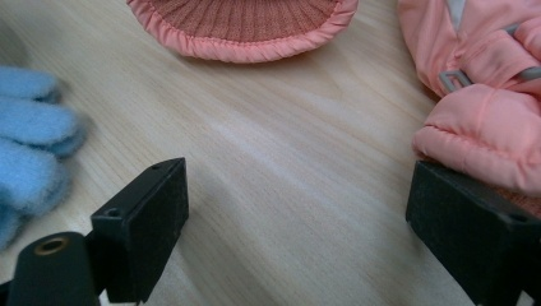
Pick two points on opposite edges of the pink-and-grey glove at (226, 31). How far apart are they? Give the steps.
Physical size ≈ 8.4 cm
Edge pixels: (147, 31), (338, 31)
Size in the image = 338 − 147 = 191 px
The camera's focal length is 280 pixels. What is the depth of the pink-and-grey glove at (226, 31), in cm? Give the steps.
Depth = focal length × physical size / size in the image = 280 × 8.4 / 191 = 12.3 cm
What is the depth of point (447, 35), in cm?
10.6
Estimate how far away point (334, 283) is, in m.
0.09
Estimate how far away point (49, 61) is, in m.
0.14
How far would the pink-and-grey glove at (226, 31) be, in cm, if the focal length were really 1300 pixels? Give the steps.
Depth = focal length × physical size / size in the image = 1300 × 8.4 / 191 = 57.2 cm
